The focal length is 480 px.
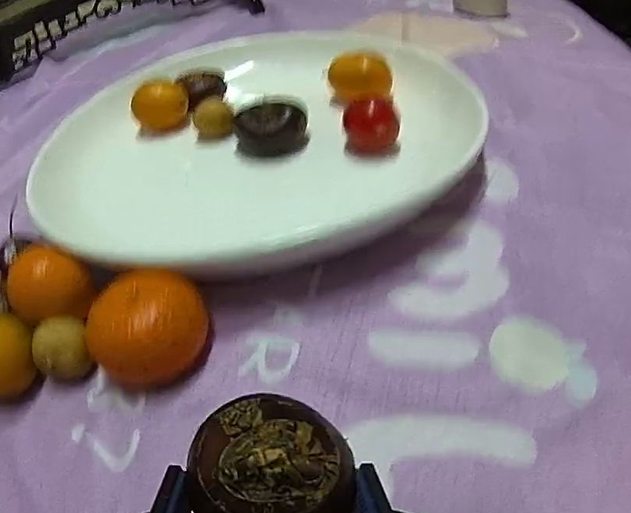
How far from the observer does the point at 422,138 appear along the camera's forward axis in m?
0.255

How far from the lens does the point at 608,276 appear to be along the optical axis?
0.181 meters

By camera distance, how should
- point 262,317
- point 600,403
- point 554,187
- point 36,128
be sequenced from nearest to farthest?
point 600,403, point 262,317, point 554,187, point 36,128

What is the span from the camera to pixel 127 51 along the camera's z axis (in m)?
0.519

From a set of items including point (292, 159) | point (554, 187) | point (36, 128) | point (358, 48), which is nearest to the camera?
point (554, 187)

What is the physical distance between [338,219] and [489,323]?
0.223ft

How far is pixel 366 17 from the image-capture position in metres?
0.481

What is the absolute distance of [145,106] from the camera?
0.929ft

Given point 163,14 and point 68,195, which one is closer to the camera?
point 68,195

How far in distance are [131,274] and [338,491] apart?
0.111 m

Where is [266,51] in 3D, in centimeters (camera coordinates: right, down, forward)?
(-3.4, -15.9, 34.4)

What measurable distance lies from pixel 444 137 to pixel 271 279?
123 mm

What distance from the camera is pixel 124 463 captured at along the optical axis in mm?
144

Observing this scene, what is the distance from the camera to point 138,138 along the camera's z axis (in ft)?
0.989

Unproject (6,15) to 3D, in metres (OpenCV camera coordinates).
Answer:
(-0.943, -0.848, 1.172)

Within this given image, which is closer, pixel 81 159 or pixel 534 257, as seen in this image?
pixel 534 257

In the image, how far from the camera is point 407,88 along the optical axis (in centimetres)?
29.3

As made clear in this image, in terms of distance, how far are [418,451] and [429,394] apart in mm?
21

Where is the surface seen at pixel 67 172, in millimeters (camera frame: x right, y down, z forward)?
(-144, -56, 256)

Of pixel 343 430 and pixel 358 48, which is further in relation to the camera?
pixel 358 48

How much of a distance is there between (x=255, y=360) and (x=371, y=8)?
0.489 metres

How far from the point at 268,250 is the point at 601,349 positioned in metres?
0.128

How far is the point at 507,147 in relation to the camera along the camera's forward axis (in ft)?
0.844
